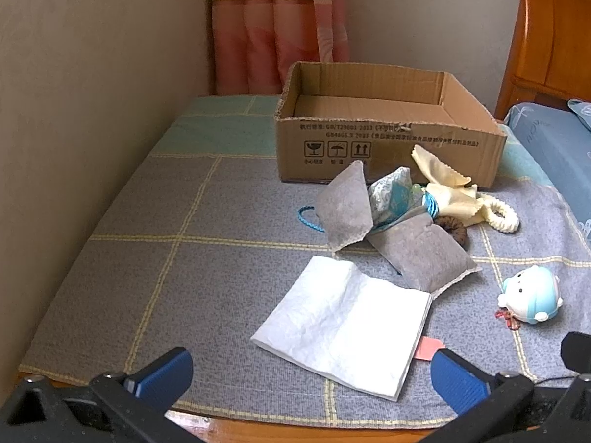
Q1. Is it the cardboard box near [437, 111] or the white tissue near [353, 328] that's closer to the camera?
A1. the white tissue

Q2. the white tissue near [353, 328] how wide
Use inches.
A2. 4.2 in

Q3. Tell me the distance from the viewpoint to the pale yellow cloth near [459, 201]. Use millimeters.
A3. 344 mm

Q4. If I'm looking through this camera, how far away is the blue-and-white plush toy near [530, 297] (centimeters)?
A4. 25.1 cm

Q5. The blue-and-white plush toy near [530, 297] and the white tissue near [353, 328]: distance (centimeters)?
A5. 14.4 cm

